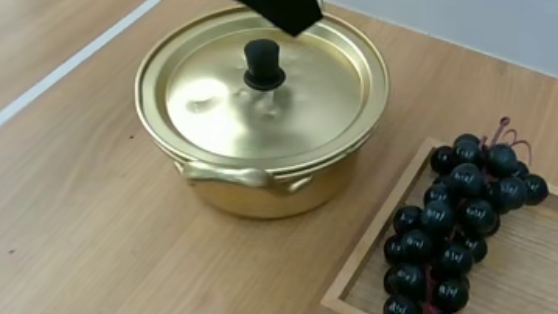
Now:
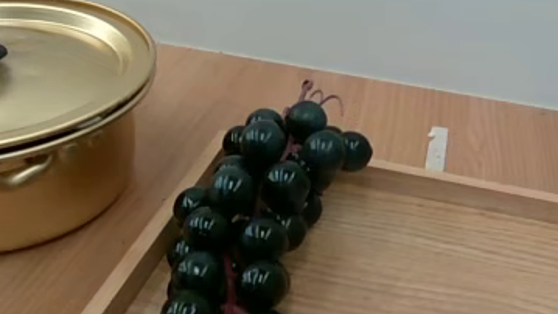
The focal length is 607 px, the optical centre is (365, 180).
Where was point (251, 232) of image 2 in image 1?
[448, 255]
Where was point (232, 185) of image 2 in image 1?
[438, 216]
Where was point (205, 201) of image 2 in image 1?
[418, 223]
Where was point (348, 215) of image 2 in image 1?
[519, 228]
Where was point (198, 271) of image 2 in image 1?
[408, 278]
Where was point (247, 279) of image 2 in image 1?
[442, 291]
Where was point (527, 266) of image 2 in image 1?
out of view
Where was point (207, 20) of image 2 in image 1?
[422, 8]
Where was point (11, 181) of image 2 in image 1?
[290, 189]
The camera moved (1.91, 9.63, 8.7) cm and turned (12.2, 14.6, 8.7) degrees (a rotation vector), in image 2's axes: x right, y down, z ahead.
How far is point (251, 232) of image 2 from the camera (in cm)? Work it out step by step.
Same point in image 1: (448, 255)
Lens distortion: small
Corrected for the turn = (448, 255) rotated by (-12.2, -14.6, -8.7) degrees = (314, 389)
Shift in y = 389 - 232 = 157 px
Pixels from centre = 389 - 180 = 209 px
Depth = (focal length · move down - pixels from centre · move ahead) / shift = (607 · 9.63 - 209 · 8.7) / 157 = (5845.41 - 1818.3) / 157 = 4027.11 / 157 = 25.7 cm
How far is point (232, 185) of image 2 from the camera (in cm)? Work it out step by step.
Same point in image 1: (438, 216)
Lens distortion: small
Corrected for the turn = (438, 216) rotated by (-12.2, -14.6, -8.7) degrees = (297, 350)
Shift in y = 350 - 185 = 165 px
Pixels from centre = 350 - 180 = 170 px
Depth = (focal length · move down - pixels from centre · move ahead) / shift = (607 · 9.63 - 170 · 8.7) / 165 = (5845.41 - 1479) / 165 = 4366.41 / 165 = 26.5 cm
